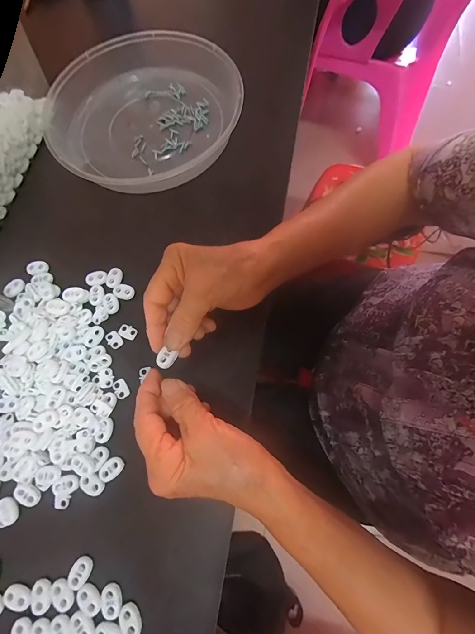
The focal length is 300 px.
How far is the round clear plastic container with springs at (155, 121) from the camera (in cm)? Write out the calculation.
Endpoints: (46, 111), (241, 111)
Real size ≈ 24.6 cm
Size in the image = 241 − 46 = 195 px
Distance from the camera = focal length × real size / size in the image = 300 × 24.6 / 195 = 37.8 cm
